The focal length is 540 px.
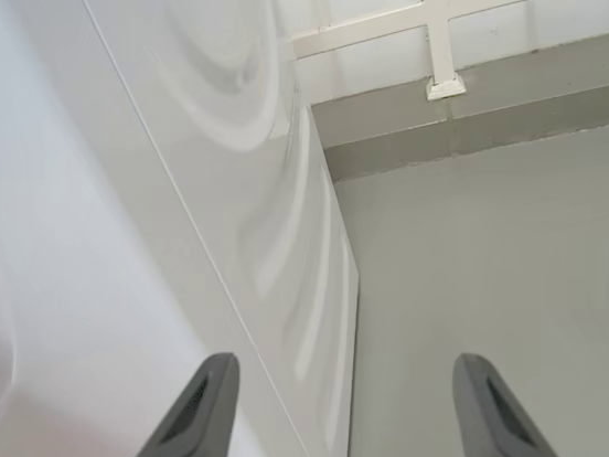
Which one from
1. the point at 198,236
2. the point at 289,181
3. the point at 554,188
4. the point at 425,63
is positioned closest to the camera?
the point at 198,236

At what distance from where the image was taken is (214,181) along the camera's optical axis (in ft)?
1.154

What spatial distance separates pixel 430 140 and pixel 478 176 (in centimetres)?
12.4

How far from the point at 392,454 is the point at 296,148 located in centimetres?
33.7

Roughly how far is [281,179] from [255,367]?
0.205m

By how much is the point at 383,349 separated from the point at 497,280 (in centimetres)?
19.2

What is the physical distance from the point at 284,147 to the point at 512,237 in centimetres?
44.7

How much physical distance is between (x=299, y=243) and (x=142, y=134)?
0.843 feet

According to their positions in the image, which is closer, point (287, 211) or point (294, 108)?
point (287, 211)

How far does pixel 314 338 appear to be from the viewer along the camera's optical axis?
508 millimetres

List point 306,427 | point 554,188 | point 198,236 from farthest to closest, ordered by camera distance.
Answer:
point 554,188 → point 306,427 → point 198,236

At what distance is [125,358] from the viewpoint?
0.989ft

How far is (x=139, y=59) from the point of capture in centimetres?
28.9

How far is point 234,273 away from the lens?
1.160 ft

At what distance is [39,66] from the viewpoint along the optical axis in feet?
0.729

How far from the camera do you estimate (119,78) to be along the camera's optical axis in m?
0.268

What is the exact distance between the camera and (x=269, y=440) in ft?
1.160

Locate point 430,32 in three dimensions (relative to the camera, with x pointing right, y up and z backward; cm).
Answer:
(24.5, 37.5, -112.6)

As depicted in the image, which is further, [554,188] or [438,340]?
[554,188]

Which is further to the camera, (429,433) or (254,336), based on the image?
(429,433)

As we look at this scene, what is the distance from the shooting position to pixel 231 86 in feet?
1.377

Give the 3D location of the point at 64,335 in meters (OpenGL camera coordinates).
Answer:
(-0.131, -0.058, -0.296)

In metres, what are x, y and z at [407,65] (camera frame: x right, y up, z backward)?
(0.217, 0.338, -1.214)
